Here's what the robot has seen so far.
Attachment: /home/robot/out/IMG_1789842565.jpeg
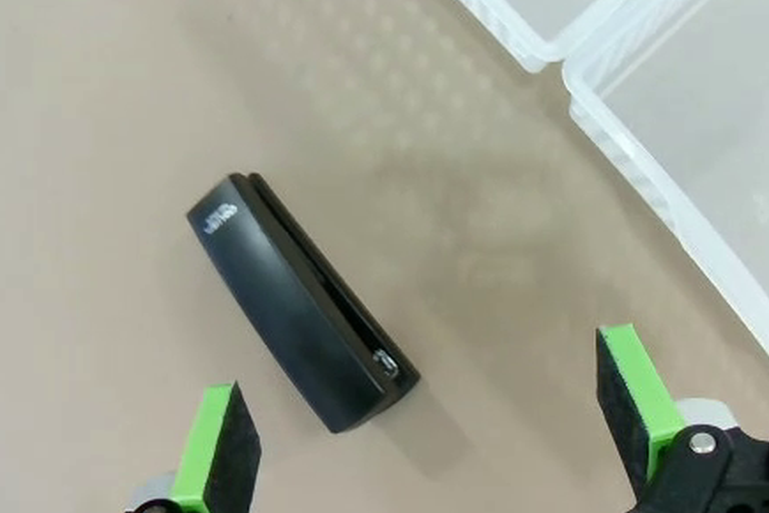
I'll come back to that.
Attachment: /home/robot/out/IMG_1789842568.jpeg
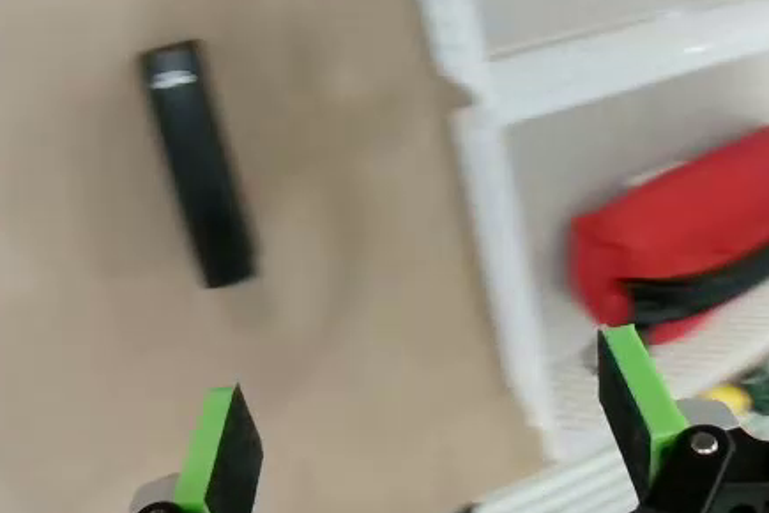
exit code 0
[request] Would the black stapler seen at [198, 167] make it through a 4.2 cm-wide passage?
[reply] yes
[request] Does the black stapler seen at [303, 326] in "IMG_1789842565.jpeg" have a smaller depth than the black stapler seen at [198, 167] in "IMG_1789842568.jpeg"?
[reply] yes
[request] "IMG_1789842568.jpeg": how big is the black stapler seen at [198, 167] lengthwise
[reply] ~11.4 cm
